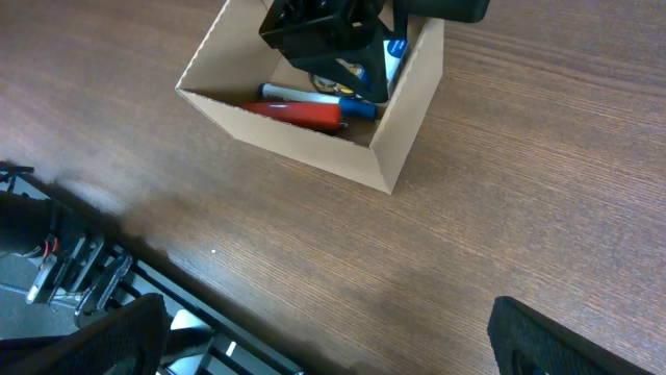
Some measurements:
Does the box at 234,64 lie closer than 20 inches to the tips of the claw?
yes
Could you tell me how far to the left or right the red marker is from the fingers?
left by 0.5 inches
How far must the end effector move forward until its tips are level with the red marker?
around 9.9 inches
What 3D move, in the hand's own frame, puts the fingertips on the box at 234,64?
left by 3.8 inches; up by 1.7 inches; forward by 11.2 inches
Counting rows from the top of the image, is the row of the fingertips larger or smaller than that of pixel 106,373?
smaller
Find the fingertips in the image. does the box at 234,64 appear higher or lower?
higher
